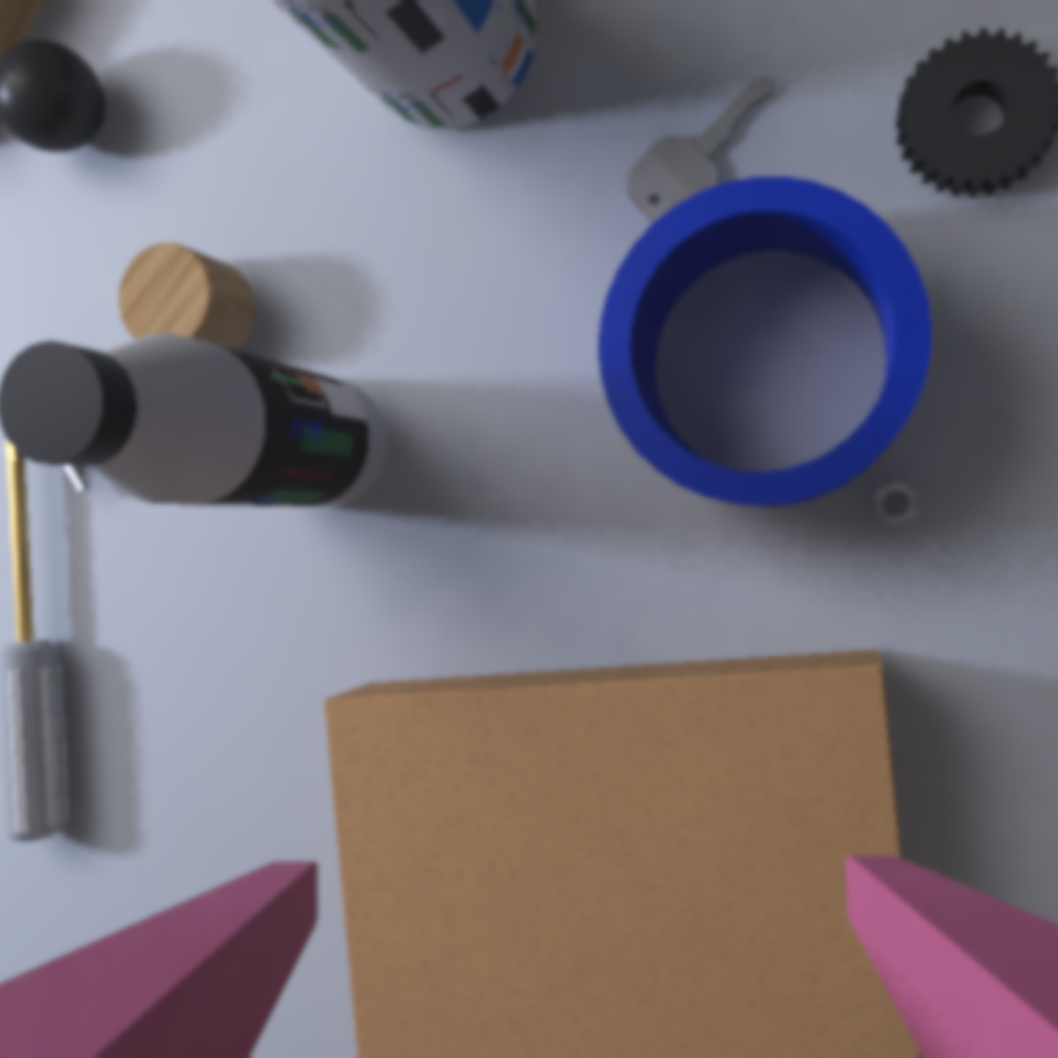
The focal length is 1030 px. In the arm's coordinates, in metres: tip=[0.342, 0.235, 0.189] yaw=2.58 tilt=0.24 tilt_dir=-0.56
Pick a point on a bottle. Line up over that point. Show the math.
Bottle: pixel (194, 422)
Going straight down, the gripper lands at: (702, 705)
Gap right in the picture ≈ -0.126 m
Gap up in the picture ≈ 0.085 m
Picture right, in the arm's axes = (cos(yaw), sin(yaw)) = (cos(2.58), sin(2.58)) = (-0.846, 0.533)
Picture up, in the arm's axes = (-sin(yaw), cos(yaw)) = (-0.533, -0.846)
Move = gap right · picture right + gap up · picture up = -0.126 · (-0.846, 0.533) + 0.085 · (-0.533, -0.846) = (0.061, -0.139) m
Goal = tip + move = (0.342, 0.235) + (0.061, -0.139) = (0.403, 0.096) m
Length of the move = √(0.061² + (-0.139)²) = 0.152 m
Lined up before the move (within 0.02 m)? 0.152 ≥ 0.02, so no
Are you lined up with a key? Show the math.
Key: pixel (687, 161)
Going straight down, the gripper lands at: (702, 705)
Gap right in the picture ≈ -0.007 m
Gap up in the picture ≈ 0.178 m
Picture right, in the arm's axes = (cos(yaw), sin(yaw)) = (cos(2.58), sin(2.58)) = (-0.846, 0.533)
Picture up, in the arm's axes = (-sin(yaw), cos(yaw)) = (-0.533, -0.846)
Move = gap right · picture right + gap up · picture up = -0.007 · (-0.846, 0.533) + 0.178 · (-0.533, -0.846) = (-0.089, -0.154) m
Goal = tip + move = (0.342, 0.235) + (-0.089, -0.154) = (0.253, 0.081) m
Length of the move = √((-0.089)² + (-0.154)²) = 0.178 m
Lined up (within 0.02 m)? 0.178 ≥ 0.02, so no
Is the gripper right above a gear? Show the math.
Gear: pixel (998, 81)
Going straight down, the gripper lands at: (702, 705)
Gap right in the picture ≈ 0.090 m
Gap up in the picture ≈ 0.189 m
Picture right, in the arm's axes = (cos(yaw), sin(yaw)) = (cos(2.58), sin(2.58)) = (-0.846, 0.533)
Picture up, in the arm's axes = (-sin(yaw), cos(yaw)) = (-0.533, -0.846)
Move = gap right · picture right + gap up · picture up = 0.090 · (-0.846, 0.533) + 0.189 · (-0.533, -0.846) = (-0.177, -0.112) m
Goal = tip + move = (0.342, 0.235) + (-0.177, -0.112) = (0.165, 0.123) m
Length of the move = √((-0.177)² + (-0.112)²) = 0.209 m
Lined up (within 0.02 m)? 0.209 ≥ 0.02, so no
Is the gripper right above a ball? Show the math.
Ball: pixel (48, 95)
Going straight down, the gripper lands at: (702, 705)
Gap right in the picture ≈ -0.235 m
Gap up in the picture ≈ 0.215 m
Picture right, in the arm's axes = (cos(yaw), sin(yaw)) = (cos(2.58), sin(2.58)) = (-0.846, 0.533)
Picture up, in the arm's axes = (-sin(yaw), cos(yaw)) = (-0.533, -0.846)
Move = gap right · picture right + gap up · picture up = -0.235 · (-0.846, 0.533) + 0.215 · (-0.533, -0.846) = (0.084, -0.307) m
Goal = tip + move = (0.342, 0.235) + (0.084, -0.307) = (0.426, -0.072) m
Length of the move = √(0.084² + (-0.307)²) = 0.318 m
Lined up (within 0.02 m)? 0.318 ≥ 0.02, so no
